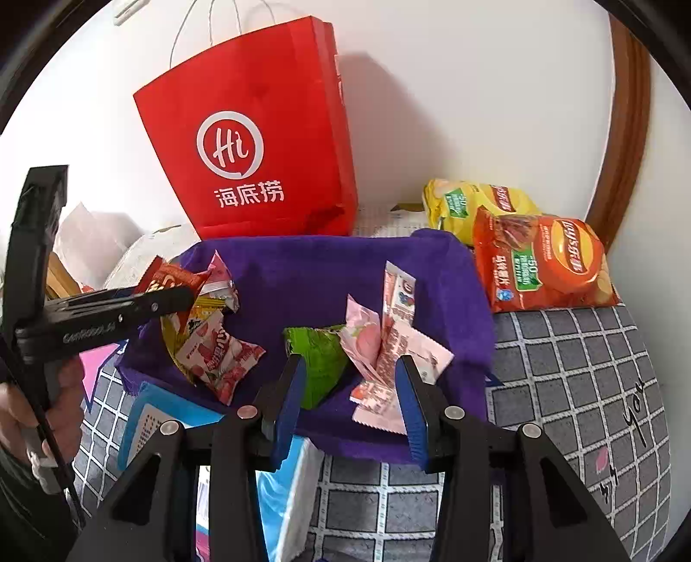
What's the distance from my viewpoint to the blue-white box at (285, 484)? Give it in cm. Just the number.
=> 11.5
What's the distance from my viewpoint to the red packet at (173, 281)? Give it in cm. Just the number.
=> 17.5
What's the distance from my viewpoint to the pink packet at (365, 342)? Give it in cm. Just the number.
=> 17.3
What's the distance from my viewpoint to the green packet at (318, 363)? Give it in cm. Just the number.
=> 18.4
What's the distance from my viewpoint to point (294, 370)? Give it in cm. Just the number.
=> 10.1
What's the distance from my viewpoint to the red paper bag at (255, 147)? Give it in cm. Just the number.
=> 23.0
How far is the green packet at (318, 363) located from the blue-white box at (285, 484)? Give it in cm. Just the number.
=> 8.9
